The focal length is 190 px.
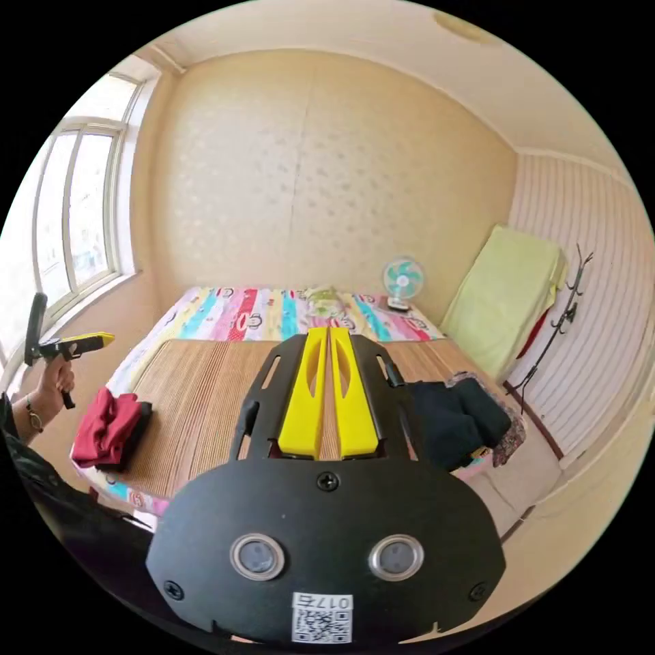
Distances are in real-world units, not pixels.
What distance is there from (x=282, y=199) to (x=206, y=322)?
111.9 centimetres

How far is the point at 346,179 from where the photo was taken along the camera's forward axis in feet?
4.080

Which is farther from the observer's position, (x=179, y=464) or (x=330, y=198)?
(x=330, y=198)

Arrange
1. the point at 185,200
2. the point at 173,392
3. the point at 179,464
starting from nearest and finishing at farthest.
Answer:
the point at 179,464 < the point at 173,392 < the point at 185,200

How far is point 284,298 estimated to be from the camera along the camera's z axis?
1.568m

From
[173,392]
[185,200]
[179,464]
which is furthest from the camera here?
[185,200]

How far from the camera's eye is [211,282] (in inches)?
62.16

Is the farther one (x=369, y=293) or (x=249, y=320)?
(x=369, y=293)

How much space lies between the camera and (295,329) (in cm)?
121.4

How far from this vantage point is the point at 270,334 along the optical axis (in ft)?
3.751

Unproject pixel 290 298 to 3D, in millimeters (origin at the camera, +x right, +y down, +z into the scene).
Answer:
(-314, -311, 1582)

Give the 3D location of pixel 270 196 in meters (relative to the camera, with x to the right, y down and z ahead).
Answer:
(-0.465, -1.124, 1.264)

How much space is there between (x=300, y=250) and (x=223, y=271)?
73.9 cm

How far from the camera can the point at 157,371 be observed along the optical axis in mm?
743

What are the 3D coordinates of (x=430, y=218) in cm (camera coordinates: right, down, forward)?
(96.8, -109.2, 144.3)

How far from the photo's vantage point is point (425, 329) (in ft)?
4.792

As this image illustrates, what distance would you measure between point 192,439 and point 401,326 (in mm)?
1489

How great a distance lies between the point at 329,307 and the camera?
1462 millimetres

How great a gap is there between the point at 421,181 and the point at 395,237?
605mm

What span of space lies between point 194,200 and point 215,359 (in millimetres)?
1426

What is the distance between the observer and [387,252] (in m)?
1.613

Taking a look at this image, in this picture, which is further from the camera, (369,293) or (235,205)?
(369,293)

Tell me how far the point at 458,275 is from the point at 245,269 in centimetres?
221.2
